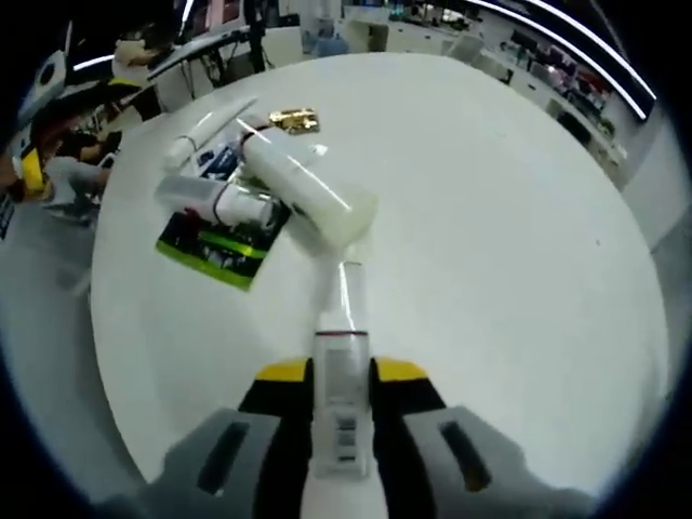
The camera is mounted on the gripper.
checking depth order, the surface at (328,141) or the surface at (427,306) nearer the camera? the surface at (427,306)
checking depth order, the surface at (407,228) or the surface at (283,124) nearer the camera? the surface at (407,228)
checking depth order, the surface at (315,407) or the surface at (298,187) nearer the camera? the surface at (315,407)
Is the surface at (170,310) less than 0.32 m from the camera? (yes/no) yes
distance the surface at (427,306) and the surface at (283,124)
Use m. about 0.25 m
